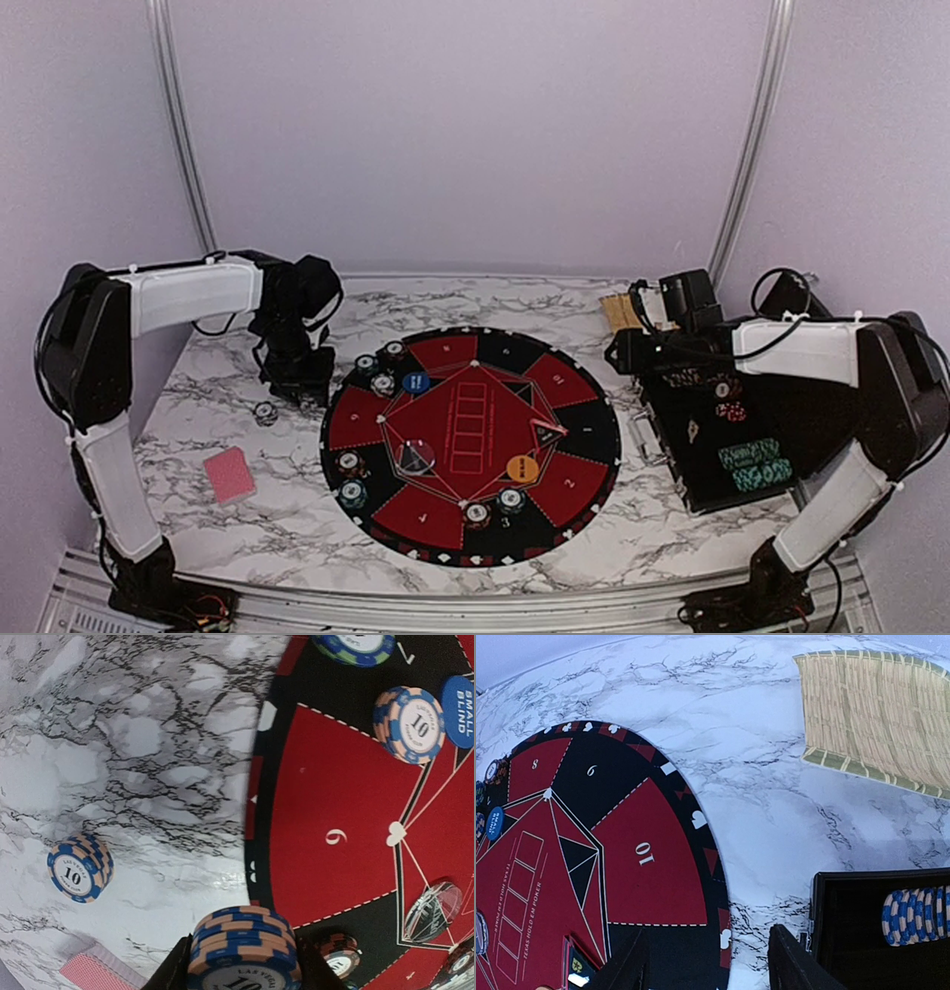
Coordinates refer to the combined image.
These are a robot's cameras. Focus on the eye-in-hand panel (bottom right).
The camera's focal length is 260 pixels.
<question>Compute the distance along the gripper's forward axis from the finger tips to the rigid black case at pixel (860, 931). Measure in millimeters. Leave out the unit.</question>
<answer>23</answer>
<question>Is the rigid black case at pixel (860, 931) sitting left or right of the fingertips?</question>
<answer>right</answer>
